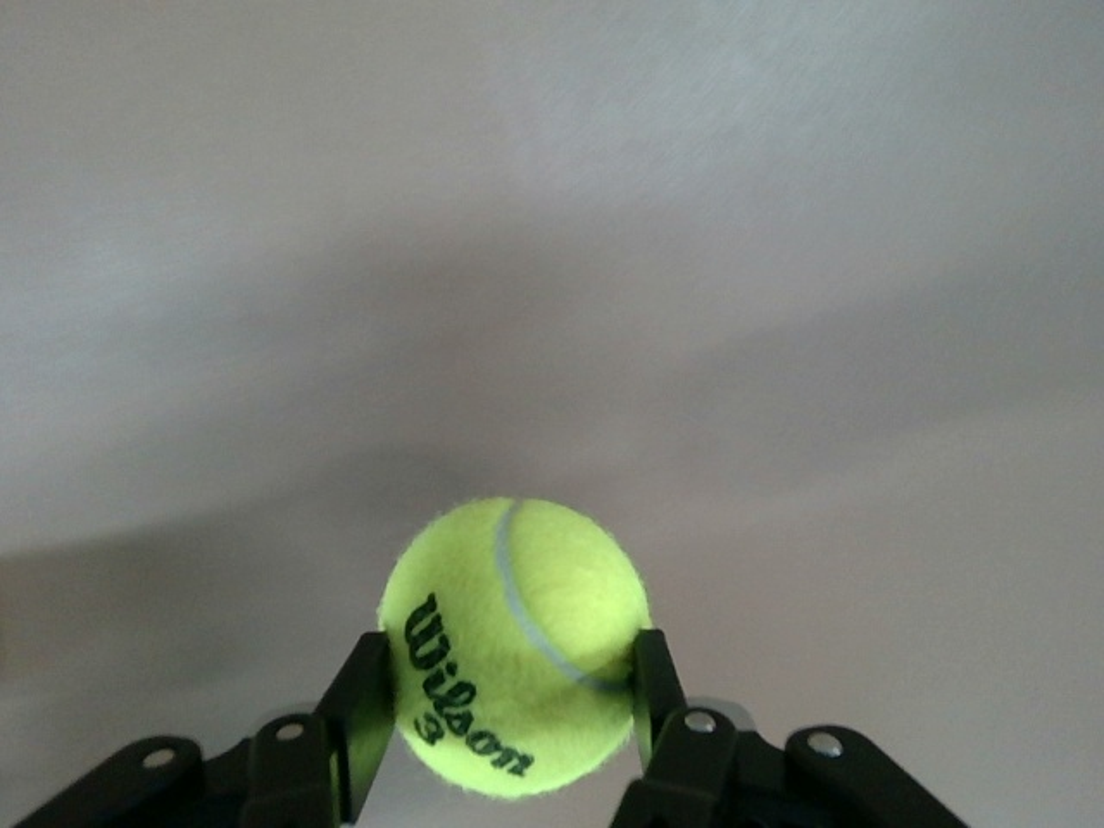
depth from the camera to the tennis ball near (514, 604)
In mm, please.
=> about 130 mm
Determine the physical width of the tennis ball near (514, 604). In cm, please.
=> about 5.6 cm
